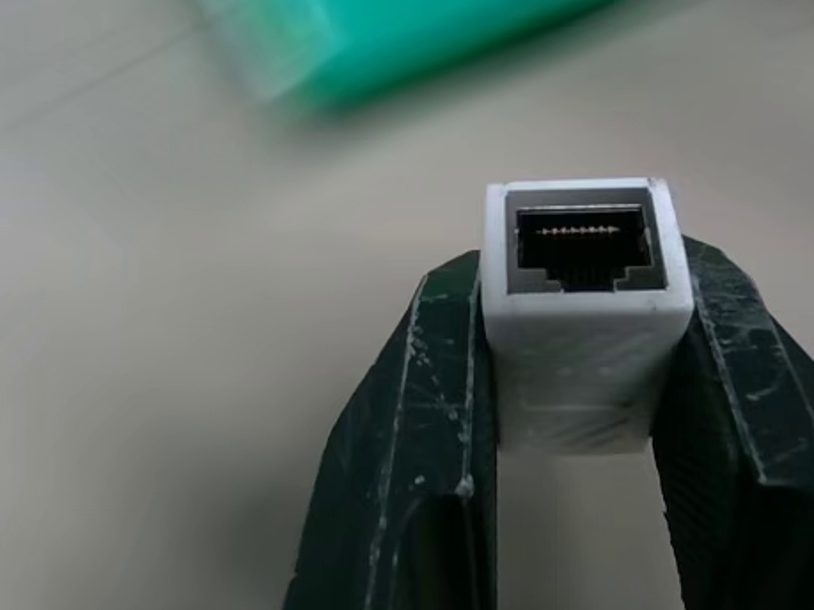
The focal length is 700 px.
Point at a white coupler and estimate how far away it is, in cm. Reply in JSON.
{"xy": [584, 305], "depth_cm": 7.0}
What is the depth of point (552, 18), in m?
0.179
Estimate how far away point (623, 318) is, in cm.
7.0
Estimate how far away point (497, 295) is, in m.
0.071
